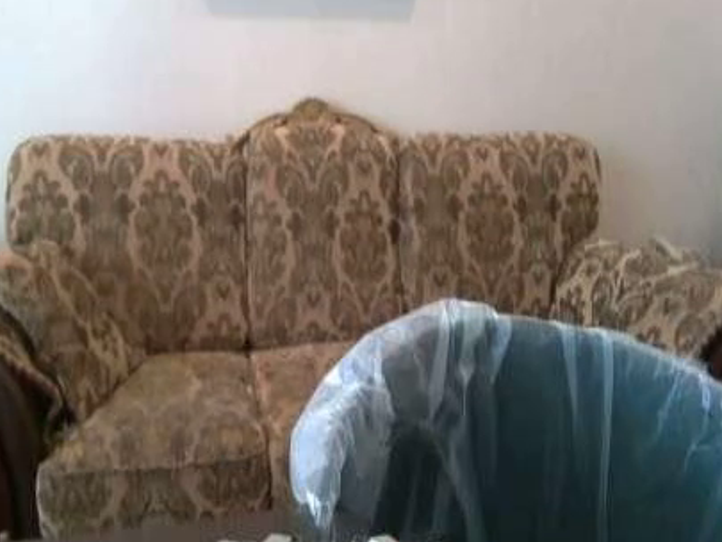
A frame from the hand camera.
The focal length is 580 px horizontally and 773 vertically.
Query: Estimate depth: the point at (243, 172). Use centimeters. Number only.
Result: 196.0
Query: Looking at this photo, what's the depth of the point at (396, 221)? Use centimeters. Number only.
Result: 208.5
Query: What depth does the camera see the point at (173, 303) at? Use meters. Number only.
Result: 1.837
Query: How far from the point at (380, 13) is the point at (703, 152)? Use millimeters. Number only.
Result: 1537
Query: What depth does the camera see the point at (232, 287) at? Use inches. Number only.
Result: 75.0
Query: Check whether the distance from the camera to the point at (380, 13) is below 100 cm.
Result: Nope
